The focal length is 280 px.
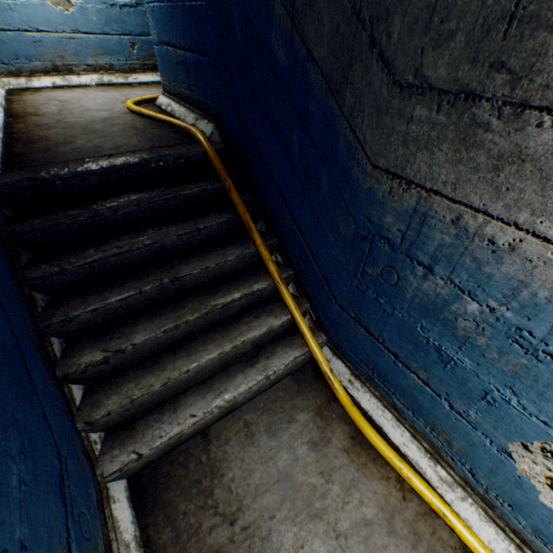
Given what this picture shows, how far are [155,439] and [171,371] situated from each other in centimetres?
39

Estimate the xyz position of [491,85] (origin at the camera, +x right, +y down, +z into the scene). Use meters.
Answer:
(0.68, -0.61, 0.88)

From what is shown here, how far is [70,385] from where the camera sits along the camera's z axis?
5.37 ft

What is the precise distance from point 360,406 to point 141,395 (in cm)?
152

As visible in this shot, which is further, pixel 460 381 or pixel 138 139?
pixel 138 139

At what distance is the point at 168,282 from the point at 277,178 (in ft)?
3.57

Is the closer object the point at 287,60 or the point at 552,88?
the point at 552,88

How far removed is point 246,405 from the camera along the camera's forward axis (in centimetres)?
204

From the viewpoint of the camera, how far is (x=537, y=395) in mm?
1101

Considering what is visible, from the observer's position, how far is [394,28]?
1.04 m

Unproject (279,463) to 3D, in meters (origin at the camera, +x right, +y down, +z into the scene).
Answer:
(0.02, 1.20, 1.78)

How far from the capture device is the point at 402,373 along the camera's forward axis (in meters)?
1.69

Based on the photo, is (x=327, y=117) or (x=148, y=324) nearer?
(x=327, y=117)

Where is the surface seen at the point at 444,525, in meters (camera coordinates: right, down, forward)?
(0.96, 1.43, 1.58)

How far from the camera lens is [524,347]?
107 cm

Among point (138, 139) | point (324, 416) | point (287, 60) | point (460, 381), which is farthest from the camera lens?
point (138, 139)

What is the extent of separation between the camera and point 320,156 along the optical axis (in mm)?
1604

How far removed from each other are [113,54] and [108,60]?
0.40 ft

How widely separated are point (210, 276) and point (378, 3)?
1.76 m

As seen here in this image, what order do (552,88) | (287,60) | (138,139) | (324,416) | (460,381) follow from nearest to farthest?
1. (552,88)
2. (460,381)
3. (287,60)
4. (324,416)
5. (138,139)

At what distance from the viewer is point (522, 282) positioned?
100 cm

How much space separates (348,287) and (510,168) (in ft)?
3.42

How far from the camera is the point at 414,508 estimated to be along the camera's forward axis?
164 centimetres
